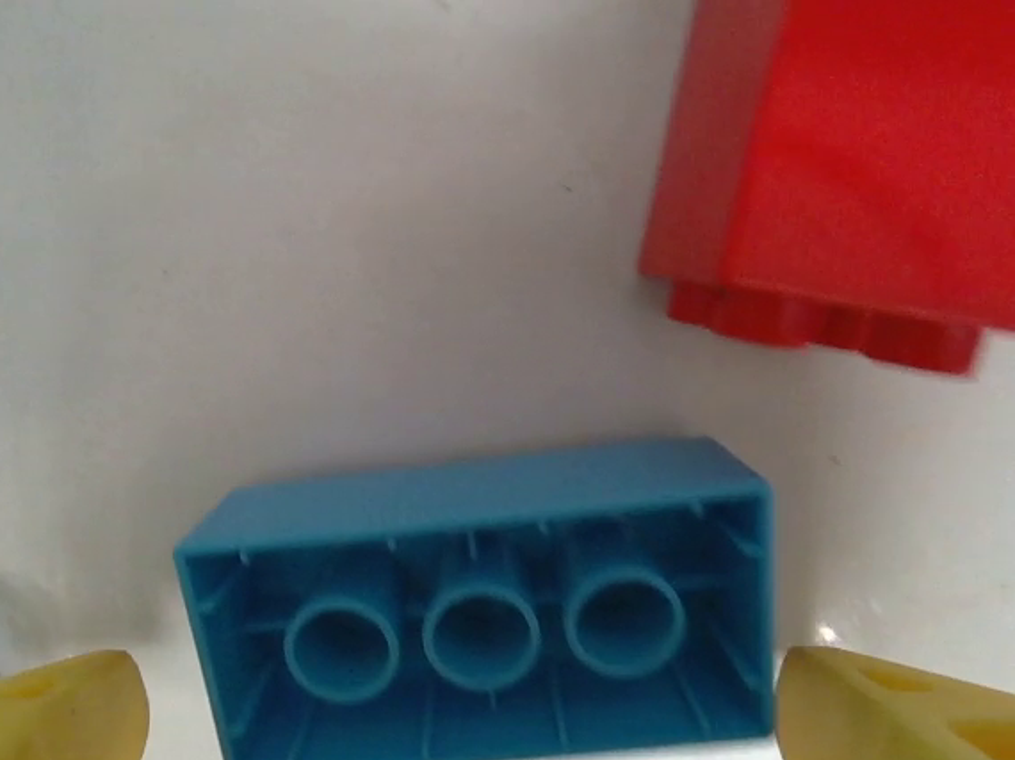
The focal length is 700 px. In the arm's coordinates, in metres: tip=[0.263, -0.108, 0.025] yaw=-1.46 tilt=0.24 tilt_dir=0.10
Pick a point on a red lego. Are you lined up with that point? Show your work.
Red lego: at (830, 169)
Where the gripper would land: (457, 686)
Offset right in the image ≈ 0.031 m
Offset up in the image ≈ 0.062 m
Image right, in the arm's axes = (cos(yaw), sin(yaw)) = (cos(-1.46), sin(-1.46)) = (0.111, -0.994)
Image up, in the arm's axes = (-sin(yaw), cos(yaw)) = (0.994, 0.111)
Move = offset right × image right + offset up × image up = 0.031 × (0.111, -0.994) + 0.062 × (0.994, 0.111) = (0.065, -0.024) m
New position = tip + move = (0.263, -0.108) + (0.065, -0.024) = (0.328, -0.132) m
Length of the move = √(0.065² + (-0.024)²) = 0.069 m
Lined up (within 0.02 m)? 0.069 ≥ 0.02, so no
